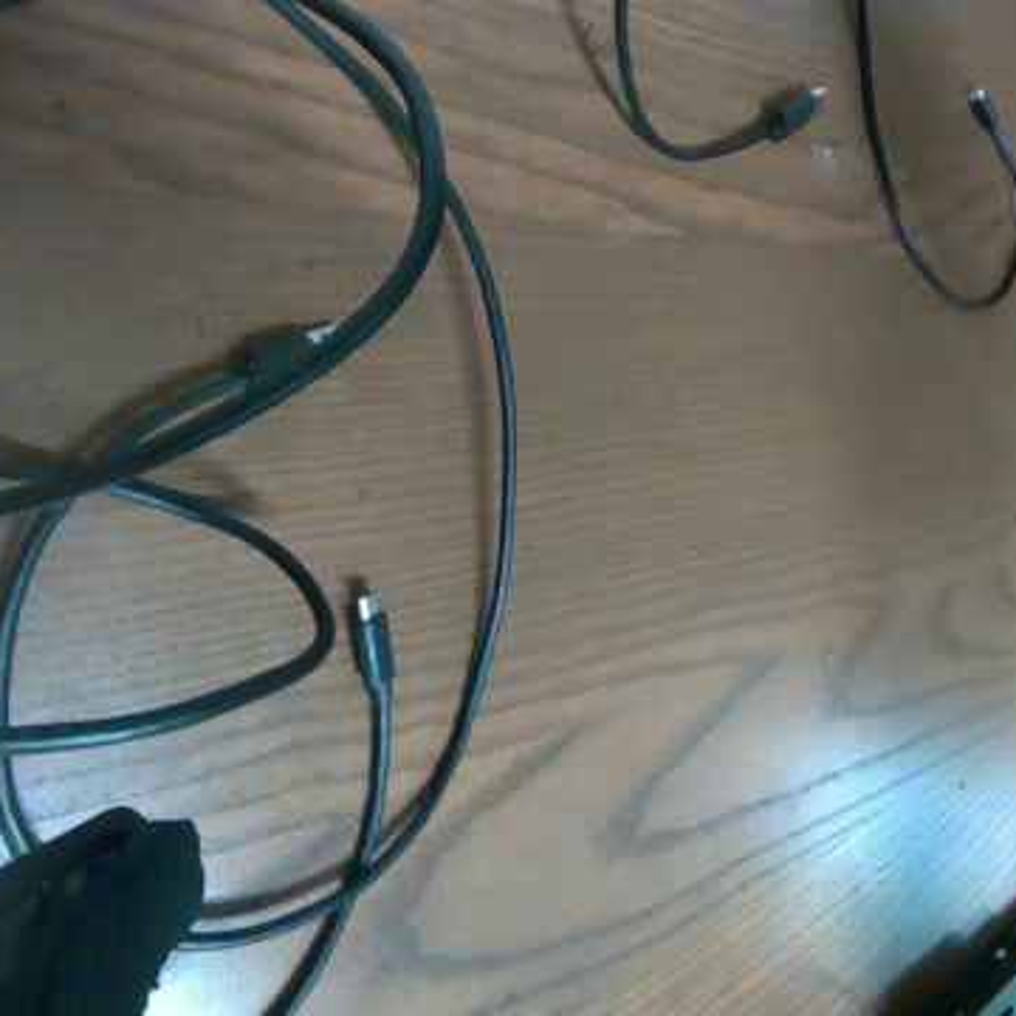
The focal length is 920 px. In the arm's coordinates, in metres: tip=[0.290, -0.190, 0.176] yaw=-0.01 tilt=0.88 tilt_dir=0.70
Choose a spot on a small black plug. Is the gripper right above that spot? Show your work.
Small black plug: pixel (791, 111)
Going straight down, the gripper lands at: (108, 675)
Gap right in the image ≈ 0.263 m
Gap up in the image ≈ 0.236 m
Image right, in the arm's axes = (cos(yaw), sin(yaw)) = (cos(-0.01), sin(-0.01)) = (1.000, -0.010)
Image up, in the arm's axes = (-sin(yaw), cos(yaw)) = (0.010, 1.000)
Move = gap right × image right + gap up × image up = 0.263 × (1.000, -0.010) + 0.236 × (0.010, 1.000) = (0.265, 0.233) m
New position = tip + move = (0.290, -0.190) + (0.265, 0.233) = (0.555, 0.043) m
Length of the move = √(0.265² + 0.233²) = 0.353 m
Lined up (within 0.02 m)? 0.353 ≥ 0.02, so no
